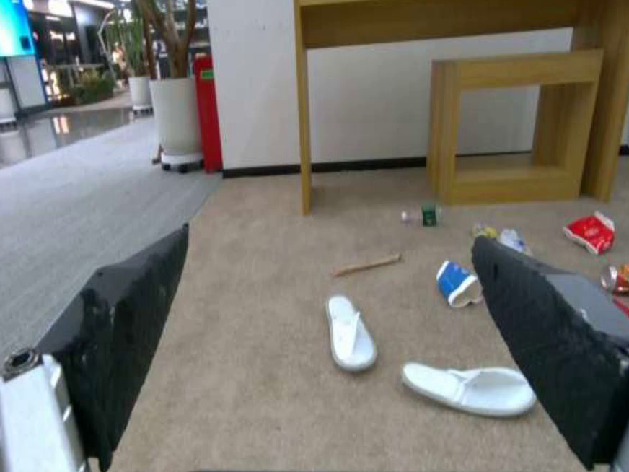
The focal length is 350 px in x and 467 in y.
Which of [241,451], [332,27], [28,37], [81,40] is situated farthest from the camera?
[81,40]

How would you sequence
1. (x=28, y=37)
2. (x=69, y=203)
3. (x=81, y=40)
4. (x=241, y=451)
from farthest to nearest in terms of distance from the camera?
(x=81, y=40)
(x=28, y=37)
(x=69, y=203)
(x=241, y=451)

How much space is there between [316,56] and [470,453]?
69.20 inches

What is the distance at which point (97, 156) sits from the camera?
10.044ft

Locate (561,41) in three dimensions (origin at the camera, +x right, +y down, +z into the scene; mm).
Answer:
(1324, -780, 1919)

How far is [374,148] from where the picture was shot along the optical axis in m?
2.093

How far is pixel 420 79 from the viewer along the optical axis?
6.563ft

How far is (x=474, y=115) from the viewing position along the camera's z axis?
200.5 cm

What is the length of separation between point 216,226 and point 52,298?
24.61 inches

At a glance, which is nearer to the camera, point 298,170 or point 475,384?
point 475,384

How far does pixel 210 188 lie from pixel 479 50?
1599 millimetres

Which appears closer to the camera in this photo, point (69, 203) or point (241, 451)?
point (241, 451)

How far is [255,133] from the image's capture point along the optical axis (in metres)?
2.092

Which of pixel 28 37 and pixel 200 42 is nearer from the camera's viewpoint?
pixel 200 42

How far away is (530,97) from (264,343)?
1.875 meters

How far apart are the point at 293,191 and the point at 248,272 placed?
0.736 m

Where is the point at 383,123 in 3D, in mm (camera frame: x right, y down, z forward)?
(404, -487, 2063)

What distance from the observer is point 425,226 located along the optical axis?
1.388 metres

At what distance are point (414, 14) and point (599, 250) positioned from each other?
100.7 centimetres

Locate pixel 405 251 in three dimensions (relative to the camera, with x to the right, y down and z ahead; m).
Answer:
(0.317, 0.041, 1.228)

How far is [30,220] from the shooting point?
70.17 inches

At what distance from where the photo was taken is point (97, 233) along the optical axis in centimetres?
157.1

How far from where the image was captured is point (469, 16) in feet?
5.282
